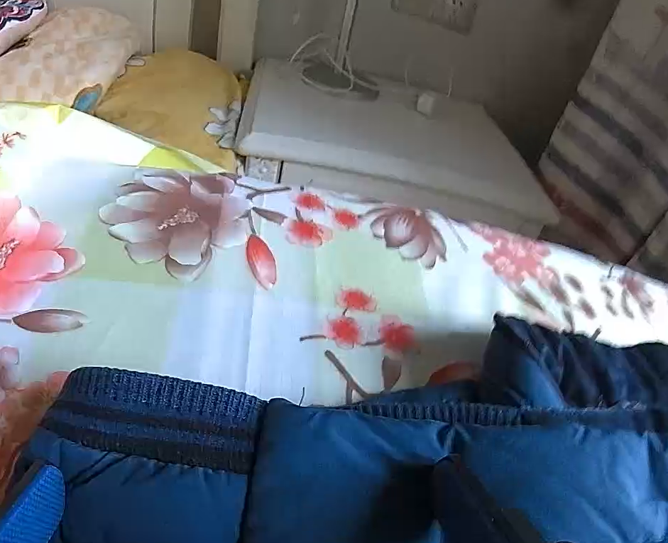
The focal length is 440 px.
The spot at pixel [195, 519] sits 0.099 meters from the camera.
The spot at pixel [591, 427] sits 0.132 meters from the camera.
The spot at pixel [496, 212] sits 0.677 meters from the camera.
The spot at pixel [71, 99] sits 0.527 meters from the camera.
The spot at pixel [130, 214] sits 0.209 meters from the camera.
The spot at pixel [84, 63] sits 0.566 meters from the camera.
